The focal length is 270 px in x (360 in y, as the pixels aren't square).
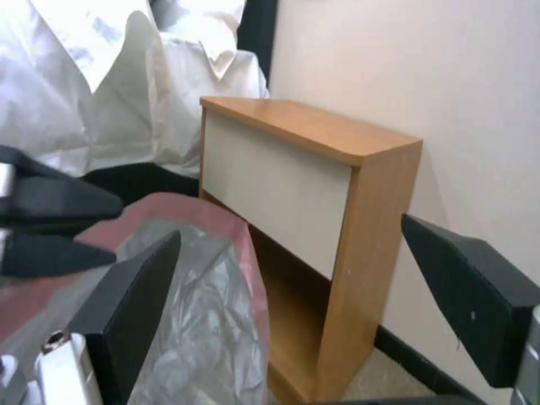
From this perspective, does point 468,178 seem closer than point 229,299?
No

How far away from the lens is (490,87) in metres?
0.53

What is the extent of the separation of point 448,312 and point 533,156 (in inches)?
23.56

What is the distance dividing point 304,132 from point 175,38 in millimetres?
383

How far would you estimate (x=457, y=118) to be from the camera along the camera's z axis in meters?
0.57

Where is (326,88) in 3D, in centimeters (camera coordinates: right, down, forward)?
(15.9, -24.5, 76.8)

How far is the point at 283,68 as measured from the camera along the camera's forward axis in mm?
857

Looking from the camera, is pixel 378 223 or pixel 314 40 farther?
pixel 314 40

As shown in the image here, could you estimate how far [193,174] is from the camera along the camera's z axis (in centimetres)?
70.5

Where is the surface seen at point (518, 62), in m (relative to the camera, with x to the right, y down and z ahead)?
(0.459, -0.197, 0.498)

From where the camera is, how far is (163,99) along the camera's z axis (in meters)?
0.51

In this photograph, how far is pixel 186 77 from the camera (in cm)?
66.3

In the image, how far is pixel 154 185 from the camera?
0.67 meters

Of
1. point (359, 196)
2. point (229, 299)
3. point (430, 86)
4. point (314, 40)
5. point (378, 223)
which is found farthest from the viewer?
point (314, 40)

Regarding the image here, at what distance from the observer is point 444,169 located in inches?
23.68

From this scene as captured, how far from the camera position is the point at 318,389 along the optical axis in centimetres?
51.3

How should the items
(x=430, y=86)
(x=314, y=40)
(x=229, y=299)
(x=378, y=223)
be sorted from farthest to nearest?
(x=314, y=40) > (x=430, y=86) > (x=378, y=223) > (x=229, y=299)

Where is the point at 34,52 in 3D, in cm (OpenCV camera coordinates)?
(-36.5, -17.7, 42.0)

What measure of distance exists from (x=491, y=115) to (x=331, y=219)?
38.6 centimetres

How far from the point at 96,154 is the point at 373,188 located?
50.0cm

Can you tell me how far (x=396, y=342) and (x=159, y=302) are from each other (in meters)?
0.78

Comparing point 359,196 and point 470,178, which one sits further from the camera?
point 470,178

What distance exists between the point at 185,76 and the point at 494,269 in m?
0.69
